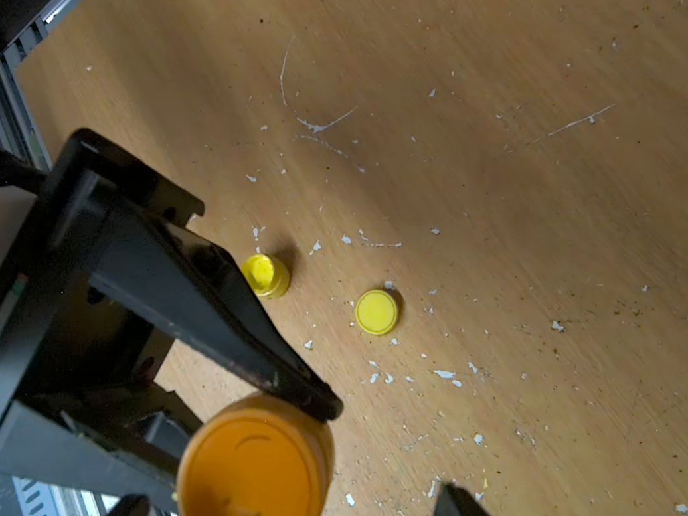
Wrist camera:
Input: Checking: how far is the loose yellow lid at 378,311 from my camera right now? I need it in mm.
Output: 349 millimeters.
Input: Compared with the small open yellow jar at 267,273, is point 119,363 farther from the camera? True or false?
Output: False.
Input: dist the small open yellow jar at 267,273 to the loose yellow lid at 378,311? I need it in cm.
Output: 9.1 centimeters.
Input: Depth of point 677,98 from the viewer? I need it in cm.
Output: 33.9 centimeters.
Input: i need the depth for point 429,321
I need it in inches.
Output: 13.7 inches.
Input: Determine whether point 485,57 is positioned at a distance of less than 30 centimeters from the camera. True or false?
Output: False.
